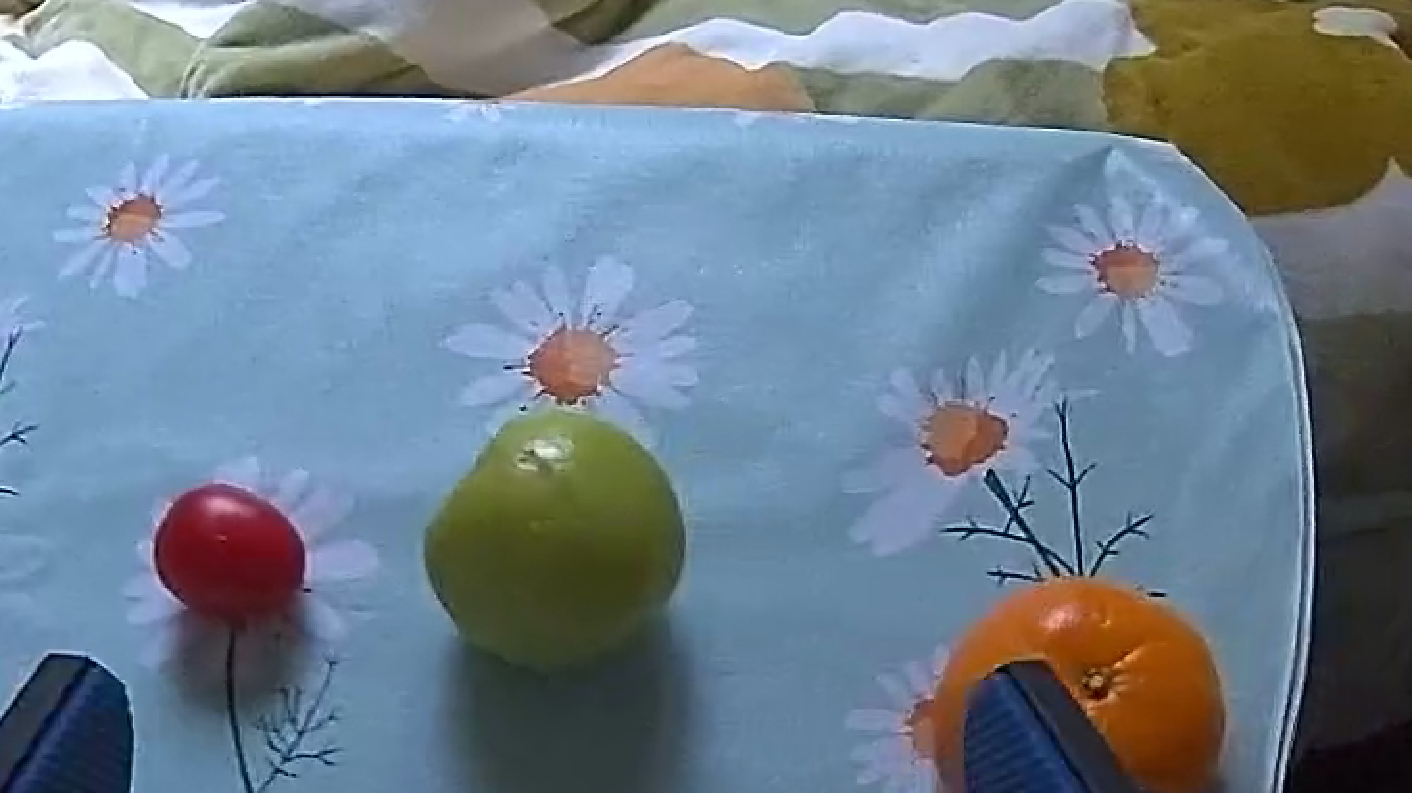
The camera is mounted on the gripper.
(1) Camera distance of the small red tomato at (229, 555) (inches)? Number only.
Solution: 10.0
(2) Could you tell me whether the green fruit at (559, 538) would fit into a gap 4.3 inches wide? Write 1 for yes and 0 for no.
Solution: 1
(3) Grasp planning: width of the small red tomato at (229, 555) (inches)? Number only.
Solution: 1.4
